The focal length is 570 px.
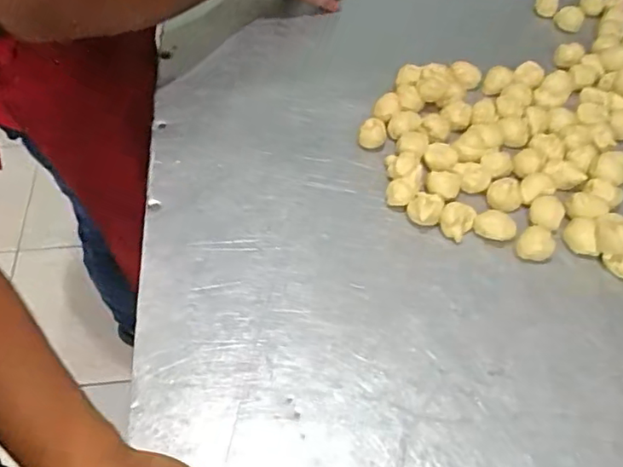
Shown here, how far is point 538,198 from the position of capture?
0.521m

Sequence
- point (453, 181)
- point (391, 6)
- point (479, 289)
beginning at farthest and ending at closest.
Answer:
point (391, 6) > point (453, 181) > point (479, 289)

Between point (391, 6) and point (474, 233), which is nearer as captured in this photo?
point (474, 233)

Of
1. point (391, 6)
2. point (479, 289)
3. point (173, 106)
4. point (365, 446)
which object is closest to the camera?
point (365, 446)

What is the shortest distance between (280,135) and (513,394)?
0.333 metres

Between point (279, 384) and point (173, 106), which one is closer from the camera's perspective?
point (279, 384)

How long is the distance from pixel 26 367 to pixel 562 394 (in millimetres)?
379

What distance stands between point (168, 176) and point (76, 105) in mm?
225

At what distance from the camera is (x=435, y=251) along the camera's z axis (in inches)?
19.88

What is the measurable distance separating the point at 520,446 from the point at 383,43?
888 millimetres

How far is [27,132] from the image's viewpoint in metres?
0.720

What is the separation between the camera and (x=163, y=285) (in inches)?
18.71

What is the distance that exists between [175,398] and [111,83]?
1.361ft

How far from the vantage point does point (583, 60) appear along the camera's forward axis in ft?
2.067

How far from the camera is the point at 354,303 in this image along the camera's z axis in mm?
476

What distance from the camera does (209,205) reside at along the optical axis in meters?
0.535

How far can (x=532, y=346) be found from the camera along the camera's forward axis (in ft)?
1.484

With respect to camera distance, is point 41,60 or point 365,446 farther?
point 41,60

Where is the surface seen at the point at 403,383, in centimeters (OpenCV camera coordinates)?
(7.0, 11.5, 43.3)

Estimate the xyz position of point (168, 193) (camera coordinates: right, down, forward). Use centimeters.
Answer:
(-13.6, -3.9, 54.3)

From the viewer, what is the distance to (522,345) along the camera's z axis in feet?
1.487

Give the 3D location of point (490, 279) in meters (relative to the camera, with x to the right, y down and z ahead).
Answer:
(0.154, 0.040, 0.488)

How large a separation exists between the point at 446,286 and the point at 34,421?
0.323 metres
